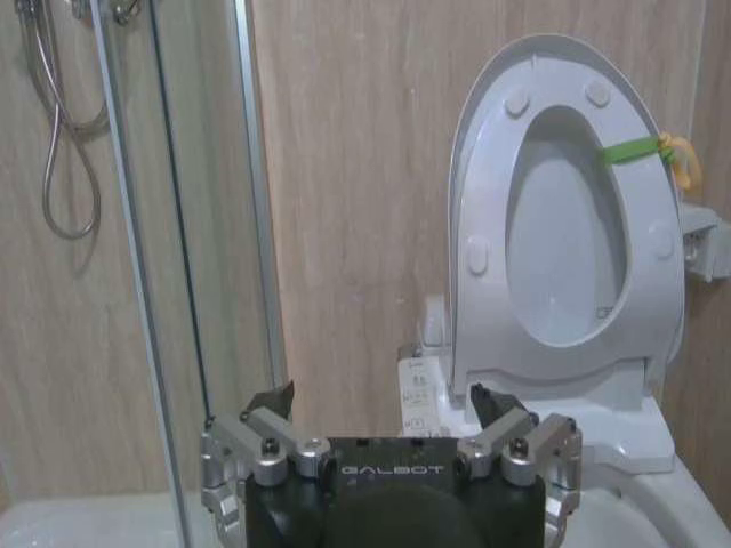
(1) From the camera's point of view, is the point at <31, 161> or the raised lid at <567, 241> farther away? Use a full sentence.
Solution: Of the raised lid at <567, 241> and the point at <31, 161>, the one sitting further away is the point at <31, 161>.
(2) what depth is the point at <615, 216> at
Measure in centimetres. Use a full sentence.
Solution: The distance between the lens and the point at <615, 216> is 63.3 centimetres.
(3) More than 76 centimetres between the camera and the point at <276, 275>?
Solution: yes
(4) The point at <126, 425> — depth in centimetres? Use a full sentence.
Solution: The point at <126, 425> appears at a camera distance of 105.1 centimetres.
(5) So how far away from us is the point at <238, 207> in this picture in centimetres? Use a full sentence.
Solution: The point at <238, 207> has a depth from the camera of 92.6 centimetres.
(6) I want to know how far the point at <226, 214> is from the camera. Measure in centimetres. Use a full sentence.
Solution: Looking through the camera, the point at <226, 214> is about 91.7 centimetres away.
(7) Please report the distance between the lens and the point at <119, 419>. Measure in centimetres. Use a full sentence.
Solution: The point at <119, 419> appears at a camera distance of 104.9 centimetres.
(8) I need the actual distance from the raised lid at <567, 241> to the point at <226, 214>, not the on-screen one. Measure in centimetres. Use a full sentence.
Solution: The raised lid at <567, 241> and the point at <226, 214> are 75.8 centimetres apart.
